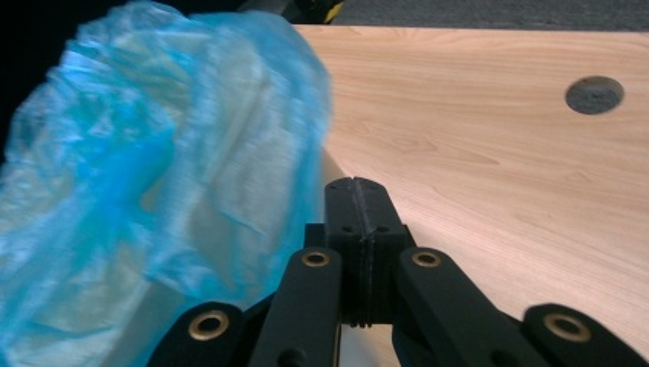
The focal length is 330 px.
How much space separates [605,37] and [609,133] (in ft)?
0.400

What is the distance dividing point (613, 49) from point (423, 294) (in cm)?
45.1

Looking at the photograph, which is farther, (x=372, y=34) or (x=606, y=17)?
(x=606, y=17)

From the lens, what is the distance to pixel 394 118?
1.497 feet

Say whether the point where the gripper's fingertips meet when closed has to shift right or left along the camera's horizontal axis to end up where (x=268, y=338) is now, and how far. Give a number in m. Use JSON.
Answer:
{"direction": "left", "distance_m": 0.018}

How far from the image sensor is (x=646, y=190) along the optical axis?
0.302m

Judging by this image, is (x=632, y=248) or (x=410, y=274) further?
(x=632, y=248)

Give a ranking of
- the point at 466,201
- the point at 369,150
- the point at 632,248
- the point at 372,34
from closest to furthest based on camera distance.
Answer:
the point at 632,248
the point at 466,201
the point at 369,150
the point at 372,34

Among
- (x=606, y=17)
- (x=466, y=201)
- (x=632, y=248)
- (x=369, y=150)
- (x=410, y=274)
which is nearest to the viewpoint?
(x=410, y=274)

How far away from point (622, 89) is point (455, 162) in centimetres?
17.7

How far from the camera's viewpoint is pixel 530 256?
0.324m

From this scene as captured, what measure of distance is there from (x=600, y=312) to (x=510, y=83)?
0.852 feet

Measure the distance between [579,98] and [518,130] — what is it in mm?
68

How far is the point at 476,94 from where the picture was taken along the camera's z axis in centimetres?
41.4

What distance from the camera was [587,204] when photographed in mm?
319

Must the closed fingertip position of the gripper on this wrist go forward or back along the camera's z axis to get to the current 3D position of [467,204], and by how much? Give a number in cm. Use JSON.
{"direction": "forward", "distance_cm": 25.7}

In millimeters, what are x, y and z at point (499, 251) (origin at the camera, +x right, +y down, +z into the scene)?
(179, 70, 338)

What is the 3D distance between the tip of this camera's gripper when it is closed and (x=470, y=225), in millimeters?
292

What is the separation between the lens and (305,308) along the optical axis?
6.1 cm

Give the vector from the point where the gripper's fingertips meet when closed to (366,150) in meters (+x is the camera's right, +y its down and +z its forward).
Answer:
(0.050, -0.051, 0.345)

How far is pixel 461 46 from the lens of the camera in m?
0.451

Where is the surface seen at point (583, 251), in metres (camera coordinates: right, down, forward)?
(0.241, 0.064, 0.306)

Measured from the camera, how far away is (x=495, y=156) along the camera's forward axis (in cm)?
37.5

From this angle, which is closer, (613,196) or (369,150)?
(613,196)

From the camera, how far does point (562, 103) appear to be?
1.194 feet

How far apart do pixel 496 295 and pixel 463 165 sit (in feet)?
0.478

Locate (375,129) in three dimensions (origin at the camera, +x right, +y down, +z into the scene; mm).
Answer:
(72, -75, 464)
